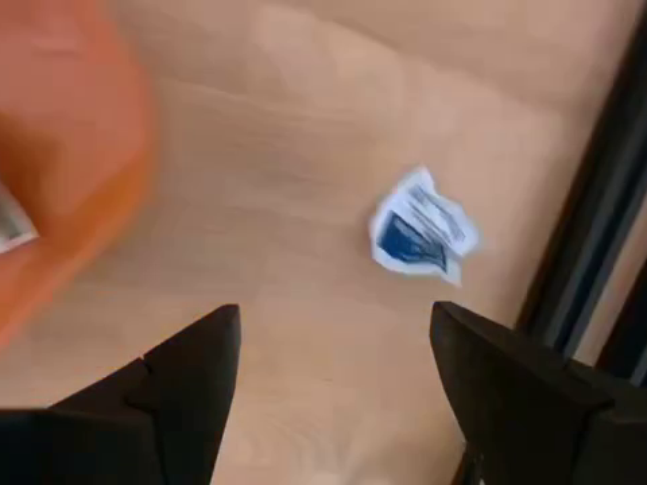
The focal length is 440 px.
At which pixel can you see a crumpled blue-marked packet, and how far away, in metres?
(422, 235), 0.206 metres

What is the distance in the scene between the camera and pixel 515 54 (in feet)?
0.625

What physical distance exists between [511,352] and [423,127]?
0.442 feet

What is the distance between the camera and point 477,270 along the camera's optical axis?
22.1 centimetres

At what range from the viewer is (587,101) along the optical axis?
20.2 centimetres

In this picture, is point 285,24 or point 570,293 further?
point 570,293

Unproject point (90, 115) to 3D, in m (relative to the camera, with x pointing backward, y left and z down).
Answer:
(-0.167, 0.093, -0.051)

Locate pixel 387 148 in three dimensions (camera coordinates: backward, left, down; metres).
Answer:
(-0.194, -0.028, -0.041)

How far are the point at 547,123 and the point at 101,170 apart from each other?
195mm

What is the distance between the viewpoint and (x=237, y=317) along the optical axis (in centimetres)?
10.1

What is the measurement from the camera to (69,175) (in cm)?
17.2

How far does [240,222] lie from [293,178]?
0.100ft

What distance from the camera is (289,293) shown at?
0.207 m

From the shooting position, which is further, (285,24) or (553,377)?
(285,24)

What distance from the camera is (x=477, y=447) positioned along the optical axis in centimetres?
8.6

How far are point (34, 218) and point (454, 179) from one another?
0.606 ft

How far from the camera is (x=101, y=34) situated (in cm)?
15.9
